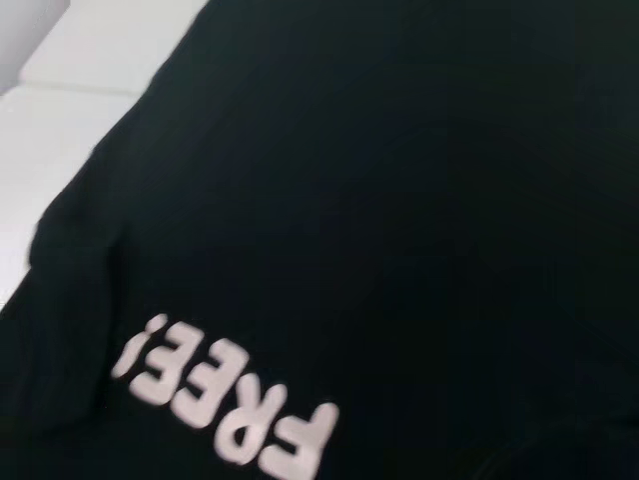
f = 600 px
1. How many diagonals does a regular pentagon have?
Five.
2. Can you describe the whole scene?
A dark, nearly black piece of cloth fills most of the view, with pale, rounded lettering reading "FREE!" upside down near the bottom. It lies on a white surface, which can be seen at the upper left with a faint line across it.
3. Camera distance of the shirt @ column 400, row 199 (inches)? Round it.
Approximately 16 inches
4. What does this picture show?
It shows a dark piece of fabric, probably a garment, with the word "FREE!" printed on it in pale letters that appear upside down.
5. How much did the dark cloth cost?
The photo can't tell me that.
